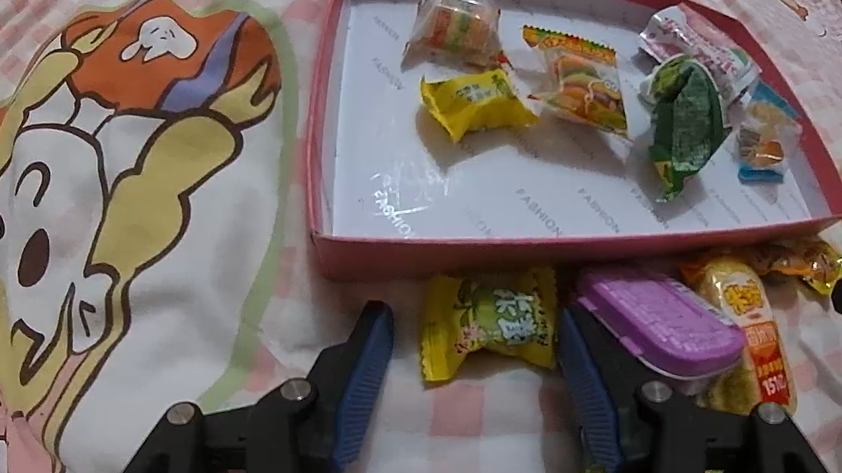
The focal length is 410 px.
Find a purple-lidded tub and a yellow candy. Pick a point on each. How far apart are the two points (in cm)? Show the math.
Purple-lidded tub: pixel (656, 318), depth: about 10.3 cm
Yellow candy: pixel (465, 103), depth: about 14.8 cm
Offset across the image: about 8.9 cm
Depth offset = 14.8 - 10.3 = 4.5 cm
Total distance = sqrt(offset across the image^2 + depth offset^2) = sqrt(8.9^2 + 4.5^2) = 10.0 cm
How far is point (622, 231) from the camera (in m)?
0.15
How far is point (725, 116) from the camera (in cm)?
15.4
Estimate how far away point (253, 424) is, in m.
0.06
